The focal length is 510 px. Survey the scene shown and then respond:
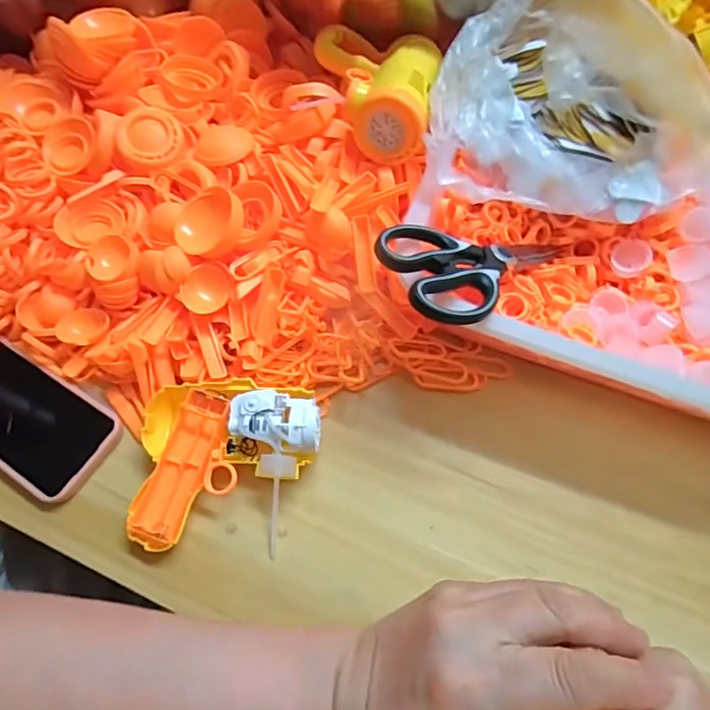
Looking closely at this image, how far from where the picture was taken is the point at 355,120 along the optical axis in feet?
1.332

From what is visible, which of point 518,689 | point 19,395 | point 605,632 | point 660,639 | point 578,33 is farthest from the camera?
point 19,395

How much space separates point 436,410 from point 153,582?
0.822 feet

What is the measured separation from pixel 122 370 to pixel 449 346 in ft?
0.887

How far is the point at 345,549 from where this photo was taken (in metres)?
0.376

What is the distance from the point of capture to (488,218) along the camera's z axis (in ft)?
1.380

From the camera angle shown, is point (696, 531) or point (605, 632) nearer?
point (605, 632)

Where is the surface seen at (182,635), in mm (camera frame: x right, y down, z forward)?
(-74, 120, 217)

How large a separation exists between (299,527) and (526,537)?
169 millimetres

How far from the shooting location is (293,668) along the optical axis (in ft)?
0.736

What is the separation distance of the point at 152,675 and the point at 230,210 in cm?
30.7

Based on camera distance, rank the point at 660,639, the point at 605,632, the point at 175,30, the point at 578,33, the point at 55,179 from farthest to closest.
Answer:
1. the point at 175,30
2. the point at 55,179
3. the point at 578,33
4. the point at 660,639
5. the point at 605,632

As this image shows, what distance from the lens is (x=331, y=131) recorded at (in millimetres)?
454

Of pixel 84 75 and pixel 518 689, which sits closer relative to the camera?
pixel 518 689

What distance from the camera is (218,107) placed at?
1.650 feet

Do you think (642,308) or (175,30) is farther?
(175,30)

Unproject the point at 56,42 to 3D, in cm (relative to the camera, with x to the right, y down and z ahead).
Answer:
(-25.9, -27.2, 44.0)

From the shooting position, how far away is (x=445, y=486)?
38.9 centimetres

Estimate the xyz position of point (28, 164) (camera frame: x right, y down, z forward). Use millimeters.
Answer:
(-291, -170, 451)

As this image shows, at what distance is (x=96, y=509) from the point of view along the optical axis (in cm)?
39.4

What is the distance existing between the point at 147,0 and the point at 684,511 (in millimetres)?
702

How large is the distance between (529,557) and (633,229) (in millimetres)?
285

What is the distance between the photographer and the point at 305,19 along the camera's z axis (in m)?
0.521
